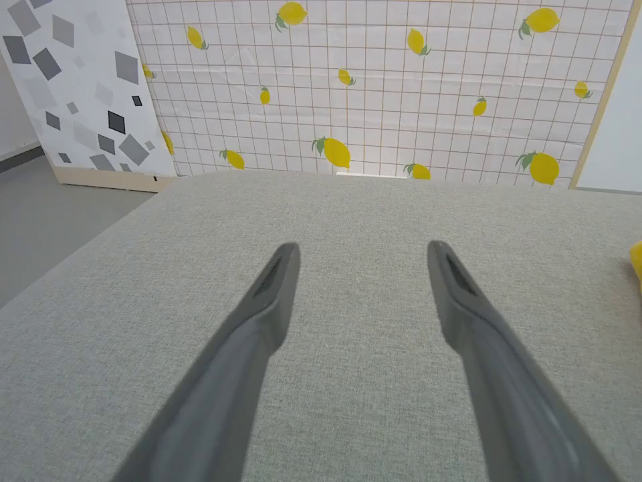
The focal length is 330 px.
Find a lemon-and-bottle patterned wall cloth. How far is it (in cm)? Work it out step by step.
Pixel: (404, 89)
Endpoints: (152, 93), (601, 93)
Apparent size = 601 − 152 = 449 px
Physical size ≈ 123.4 cm
Distance = focal length × physical size ÷ apparent size = 330 × 123.4 ÷ 449 = 90.7 cm
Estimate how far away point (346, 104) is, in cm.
90.1
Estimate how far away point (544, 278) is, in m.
0.272
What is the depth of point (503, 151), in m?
0.896
